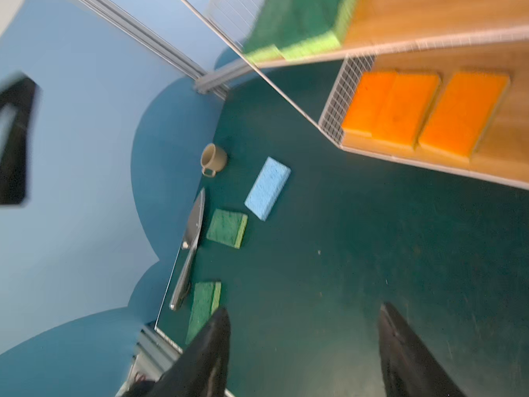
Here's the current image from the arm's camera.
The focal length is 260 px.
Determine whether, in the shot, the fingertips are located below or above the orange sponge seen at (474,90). below
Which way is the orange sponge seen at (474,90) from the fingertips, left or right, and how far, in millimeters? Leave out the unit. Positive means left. -246
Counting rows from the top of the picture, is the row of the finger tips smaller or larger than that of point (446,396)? smaller
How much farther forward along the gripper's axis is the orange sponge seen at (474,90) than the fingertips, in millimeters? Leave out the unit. 317
